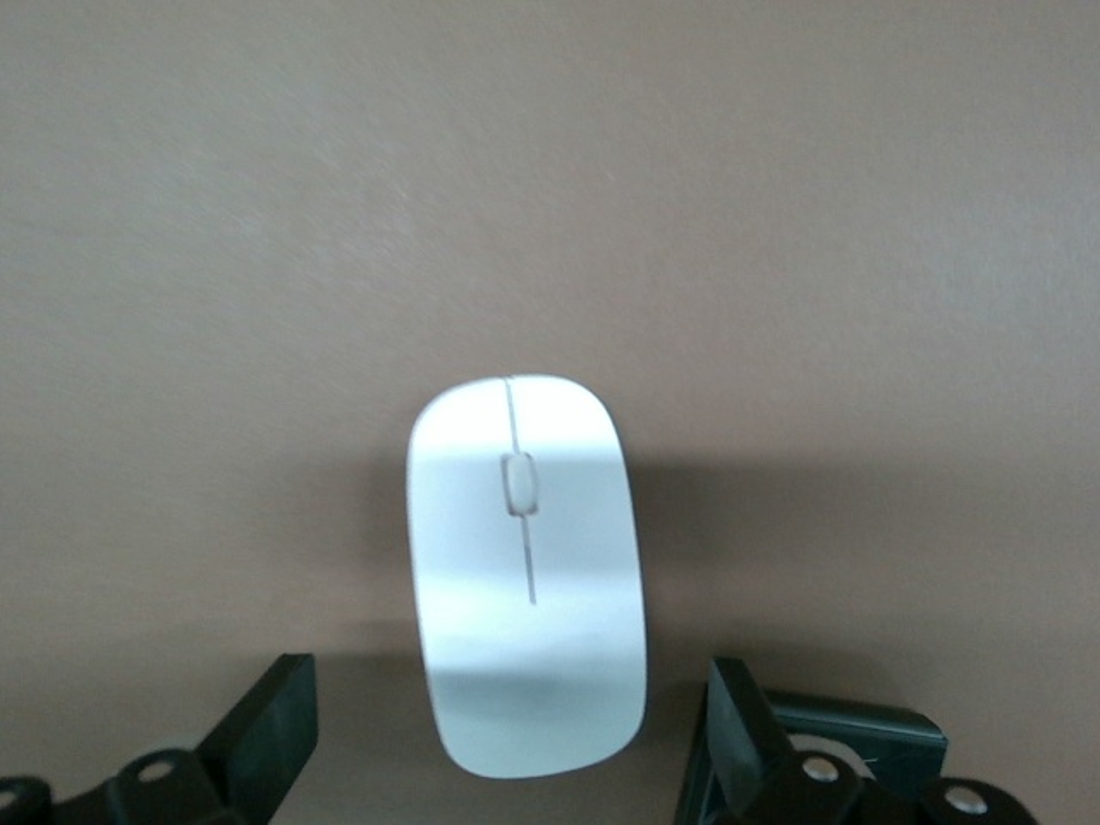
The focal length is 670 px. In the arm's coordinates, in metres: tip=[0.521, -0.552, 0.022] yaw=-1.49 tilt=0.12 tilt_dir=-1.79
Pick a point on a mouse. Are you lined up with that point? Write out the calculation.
Mouse: at (518, 485)
Going straight down, the gripper lands at: (512, 660)
Offset right in the picture: about 0.003 m
Offset up in the picture: about 0.044 m
Picture right, in the arm's axes = (cos(yaw), sin(yaw)) = (cos(-1.49), sin(-1.49)) = (0.081, -0.997)
Picture up, in the arm's axes = (-sin(yaw), cos(yaw)) = (0.997, 0.081)
Move = offset right * picture right + offset up * picture up = 0.003 * (0.081, -0.997) + 0.044 * (0.997, 0.081) = (0.044, 0.001) m
New position = tip + move = (0.521, -0.552) + (0.044, 0.001) = (0.565, -0.551) m
Length of the move = sqrt(0.044^2 + 0.001^2) = 0.044 m
Lined up (within 0.02 m)? 0.044 >= 0.02, so no
